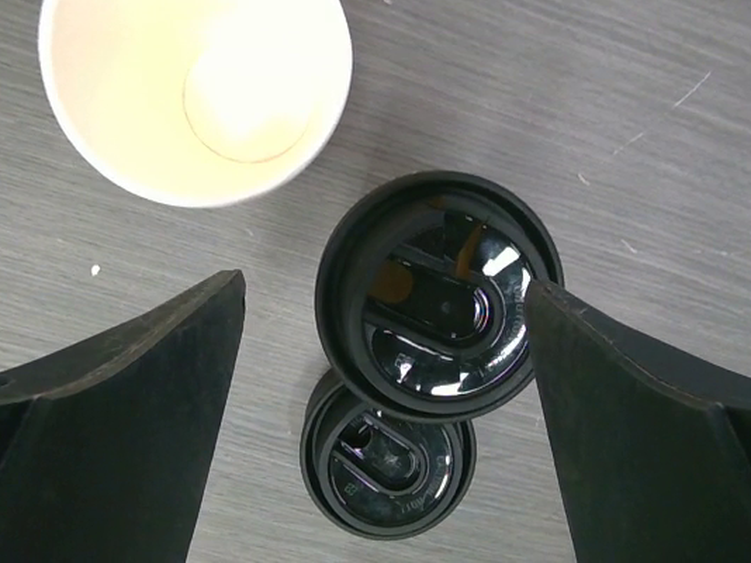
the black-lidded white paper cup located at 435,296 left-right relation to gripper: Right
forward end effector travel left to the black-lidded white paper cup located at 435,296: 1.6cm
